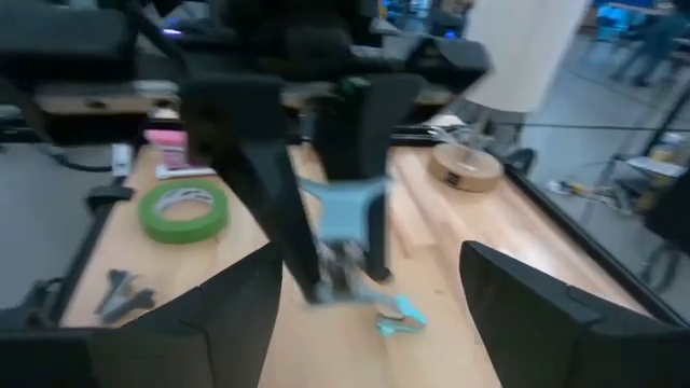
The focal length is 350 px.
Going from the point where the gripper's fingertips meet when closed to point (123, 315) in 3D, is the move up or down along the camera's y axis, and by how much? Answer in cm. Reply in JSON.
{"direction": "down", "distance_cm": 11.0}

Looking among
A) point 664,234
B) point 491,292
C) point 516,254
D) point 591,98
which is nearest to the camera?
point 491,292

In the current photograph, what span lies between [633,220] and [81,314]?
2.916 m

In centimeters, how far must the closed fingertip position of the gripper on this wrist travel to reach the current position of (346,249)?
1.9

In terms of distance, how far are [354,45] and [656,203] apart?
282.2 cm

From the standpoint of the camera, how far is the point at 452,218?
0.600 metres

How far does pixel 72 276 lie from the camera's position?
1.338 feet

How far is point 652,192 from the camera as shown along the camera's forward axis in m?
2.303

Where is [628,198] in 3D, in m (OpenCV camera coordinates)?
(1.988, 0.019, 2.408)

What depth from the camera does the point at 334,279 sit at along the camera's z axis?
4.91 inches

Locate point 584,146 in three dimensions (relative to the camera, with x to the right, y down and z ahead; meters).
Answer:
(2.248, -0.463, 3.211)

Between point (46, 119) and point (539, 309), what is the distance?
15.3 cm

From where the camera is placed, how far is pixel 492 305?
0.088 metres

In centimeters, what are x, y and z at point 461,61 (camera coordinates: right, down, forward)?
(5.3, -5.9, 15.2)

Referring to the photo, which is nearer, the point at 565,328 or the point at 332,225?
the point at 565,328

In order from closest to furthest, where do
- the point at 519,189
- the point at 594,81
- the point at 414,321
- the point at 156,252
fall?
1. the point at 414,321
2. the point at 156,252
3. the point at 519,189
4. the point at 594,81

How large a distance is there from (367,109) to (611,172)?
334.3cm

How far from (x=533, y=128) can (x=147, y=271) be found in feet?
12.338

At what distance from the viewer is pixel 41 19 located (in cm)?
9.1

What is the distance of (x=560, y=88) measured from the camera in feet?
15.018

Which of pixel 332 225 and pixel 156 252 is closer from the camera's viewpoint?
pixel 332 225

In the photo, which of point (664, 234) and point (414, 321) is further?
point (664, 234)

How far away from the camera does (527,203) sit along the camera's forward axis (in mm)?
672

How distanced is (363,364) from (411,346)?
0.060 m

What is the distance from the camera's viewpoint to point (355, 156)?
5.49 inches

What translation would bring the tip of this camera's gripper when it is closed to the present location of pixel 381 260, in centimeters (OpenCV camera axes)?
(0.4, 0.6, 2.3)

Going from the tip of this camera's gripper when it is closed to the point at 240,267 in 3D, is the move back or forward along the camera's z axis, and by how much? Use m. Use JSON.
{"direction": "back", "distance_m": 0.025}
